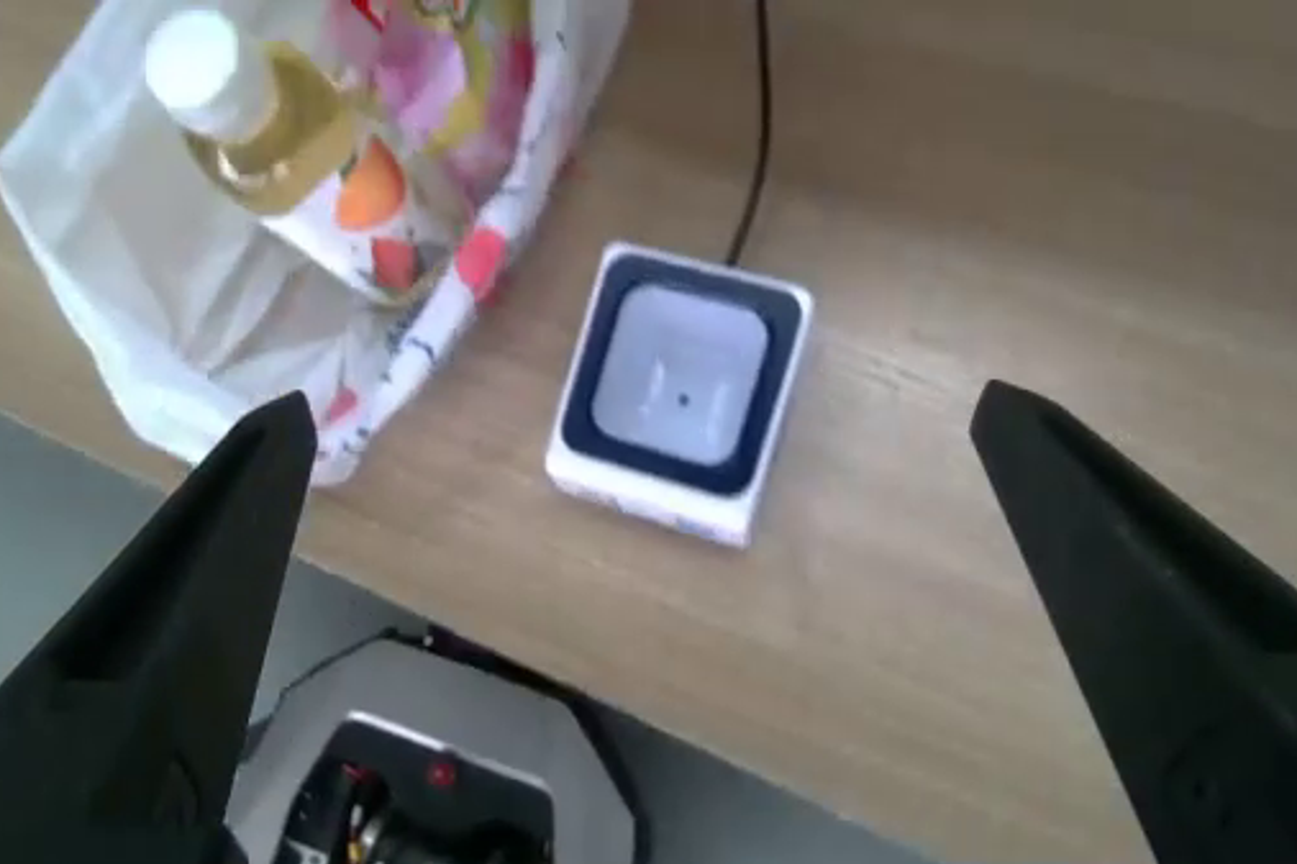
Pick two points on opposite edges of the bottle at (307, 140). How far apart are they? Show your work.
Physical size ~ 5.8 cm
Edges: (252, 208), (345, 96)
Size in the image = sqrt((345 - 252)**2 + (208 - 96)**2) = 146 px
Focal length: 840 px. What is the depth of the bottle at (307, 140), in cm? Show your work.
Depth = focal length * physical size / size in the image = 840 * 5.8 / 146 = 33.4 cm
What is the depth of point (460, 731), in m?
1.012
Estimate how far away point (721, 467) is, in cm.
35.3
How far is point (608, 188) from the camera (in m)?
0.451
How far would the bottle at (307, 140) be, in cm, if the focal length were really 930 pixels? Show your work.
Depth = focal length * physical size / size in the image = 930 * 5.8 / 146 = 36.9 cm
